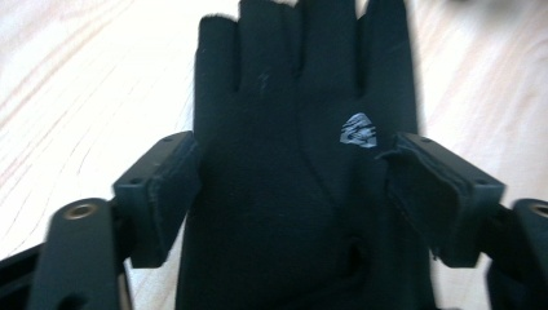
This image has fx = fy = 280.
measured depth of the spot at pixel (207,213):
10.8cm
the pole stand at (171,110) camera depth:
not in the image
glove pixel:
(290,149)
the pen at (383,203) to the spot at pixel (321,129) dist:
not in this picture
